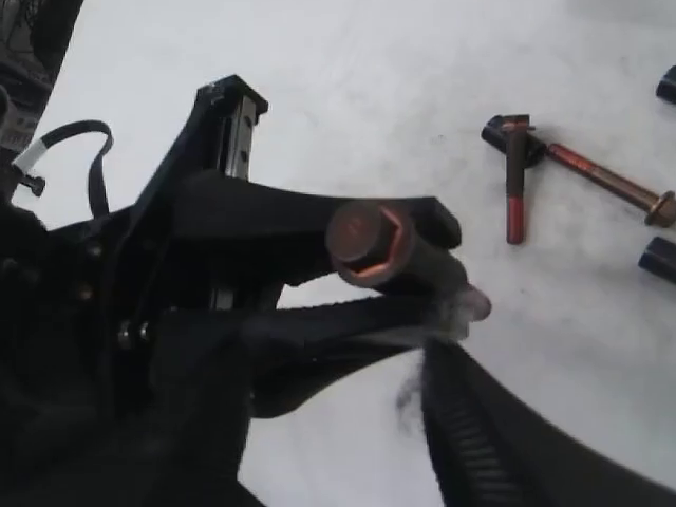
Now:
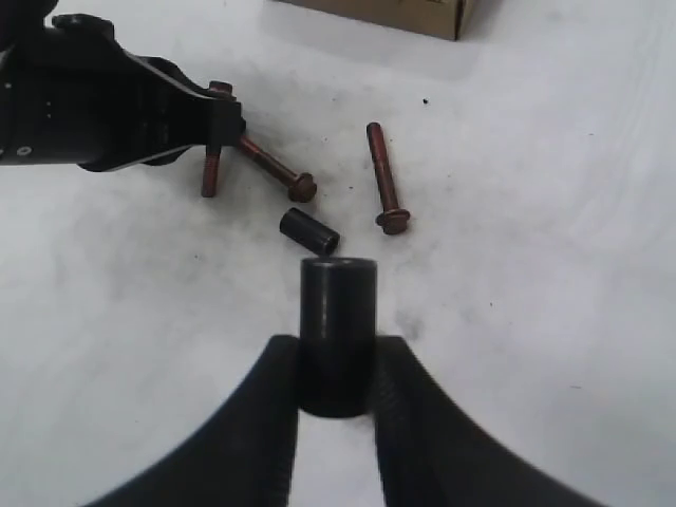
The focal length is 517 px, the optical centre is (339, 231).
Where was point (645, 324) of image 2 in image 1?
out of view
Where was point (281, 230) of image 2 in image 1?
[643, 268]
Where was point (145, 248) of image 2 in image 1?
hidden
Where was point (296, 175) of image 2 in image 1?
[657, 198]
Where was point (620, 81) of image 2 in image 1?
out of view
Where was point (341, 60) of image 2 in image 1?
out of view
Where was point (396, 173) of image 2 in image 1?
out of view
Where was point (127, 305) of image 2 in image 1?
hidden
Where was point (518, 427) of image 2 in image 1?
out of view
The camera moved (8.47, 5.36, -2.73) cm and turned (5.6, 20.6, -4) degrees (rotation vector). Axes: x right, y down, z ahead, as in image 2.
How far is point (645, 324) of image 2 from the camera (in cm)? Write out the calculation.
Same point in image 1: out of view, so can't triangulate
Depth by eye ≈ 27.7 cm
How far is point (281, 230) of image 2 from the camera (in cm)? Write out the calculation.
Same point in image 1: (643, 268)
Lens distortion: small
Without the rotation = (643, 268) rotated by (-5.6, -20.6, 4) degrees = (427, 325)
Shift in x = 427 − 281 = 146 px
Pixels from centre = 427 − 339 = 88 px
Depth = (focal length × move right − pixels from centre × move ahead) ÷ shift = (517 × 8.47 − 88 × (-2.73)) ÷ 146 = (4378.99 − (-240.24)) ÷ 146 = 4619.23 ÷ 146 = 31.6 cm
